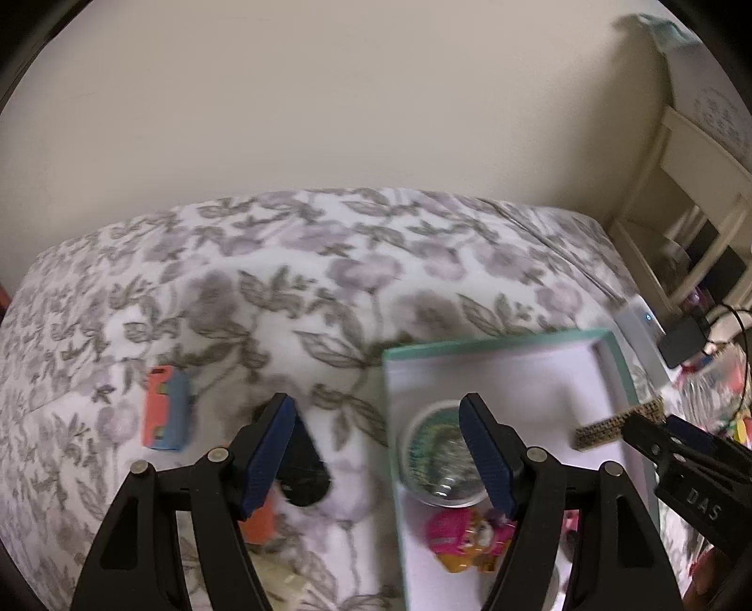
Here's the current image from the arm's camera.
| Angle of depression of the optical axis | 54° |
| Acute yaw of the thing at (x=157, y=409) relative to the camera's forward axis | 10° |
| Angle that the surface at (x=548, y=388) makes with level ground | 0° |
